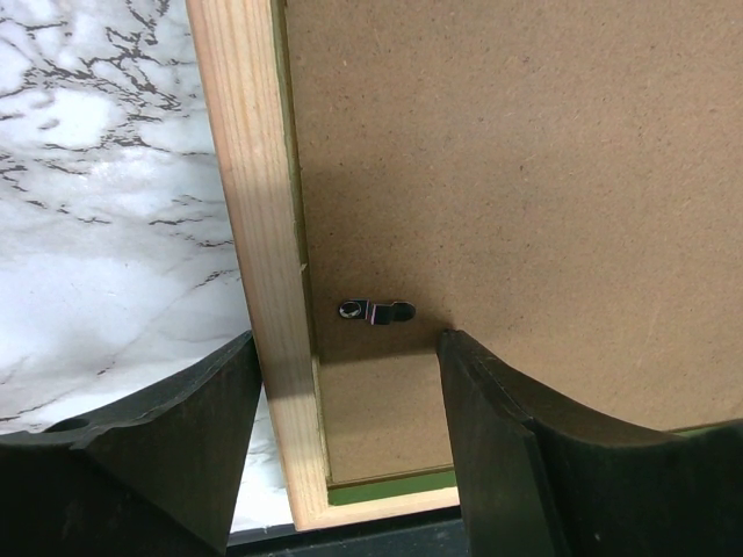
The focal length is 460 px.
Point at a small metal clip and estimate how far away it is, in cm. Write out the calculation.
Position in the image: (380, 313)
Edges: (339, 309), (413, 315)
Span in the image = sqrt((413 - 339)^2 + (315 - 309)^2) = 74 px
Real span: about 2.4 cm
Depth = focal length * real span / span in the image = 460 * 2.4 / 74 = 14.9 cm
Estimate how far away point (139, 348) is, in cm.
14.6
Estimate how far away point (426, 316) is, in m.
0.151
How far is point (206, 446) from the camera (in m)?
0.097
